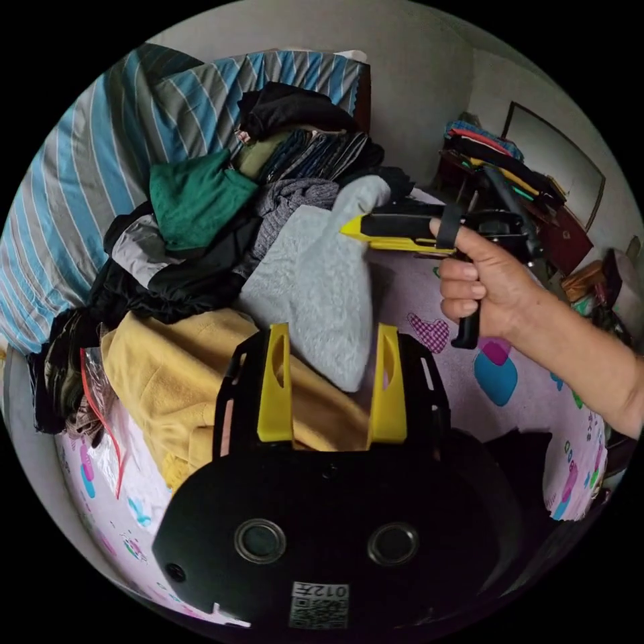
Operator: Camera distance of the surface at (182, 225) in cm? Reply in plain English.
Robot: Its depth is about 40.4 centimeters.
Operator: closer to camera: the surface at (395, 486) or the surface at (423, 300)? Reply in plain English.
Robot: The surface at (395, 486) is in front.
Operator: What's the spatial distance between the surface at (423, 300) and the surface at (395, 486) in cm? Reply in plain English.
Robot: It comes to 48.0 centimeters.
Operator: depth of the surface at (279, 241)
Use cm. Reply in plain English.
Robot: It's about 43.8 centimeters away.
Operator: what depth is the surface at (336, 433) at
Use cm. Reply in plain English.
Robot: 24.0 centimeters, roughly.
Operator: For this image, determine the depth of the surface at (355, 431). Use cm. Reply in plain English.
Robot: Close to 25.9 centimeters.
